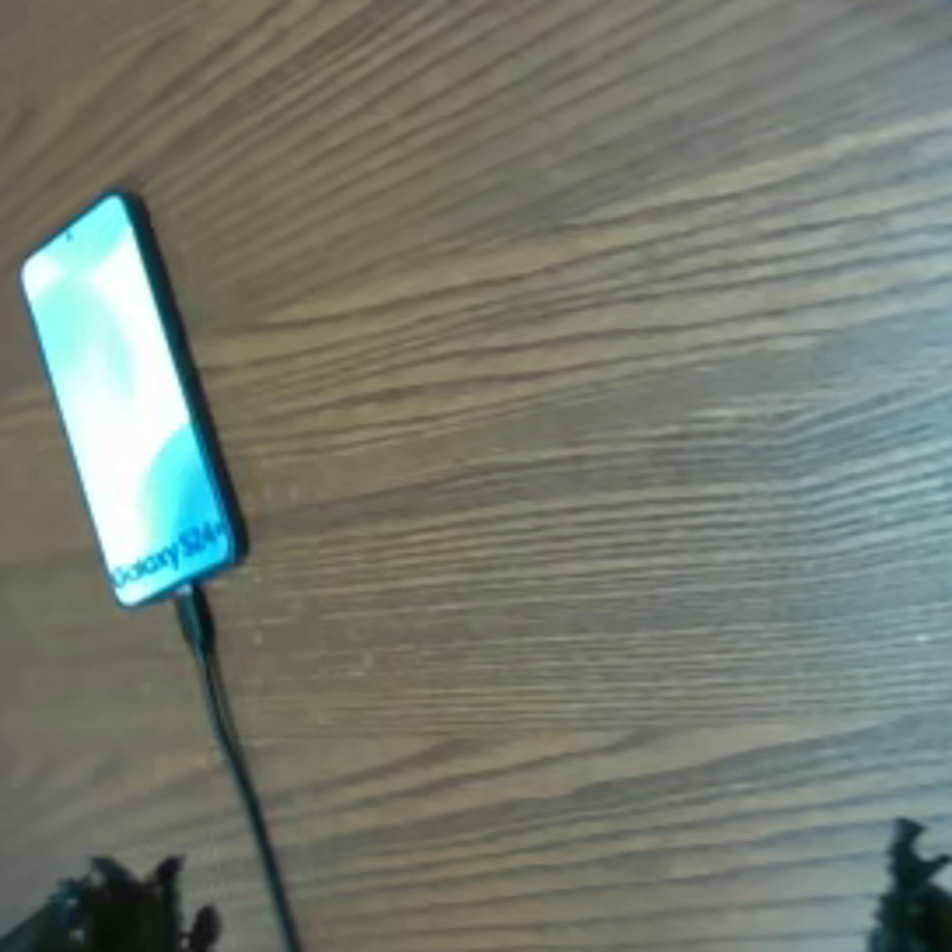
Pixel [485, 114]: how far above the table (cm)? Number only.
0.0
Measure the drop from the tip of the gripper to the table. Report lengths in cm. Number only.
24.6
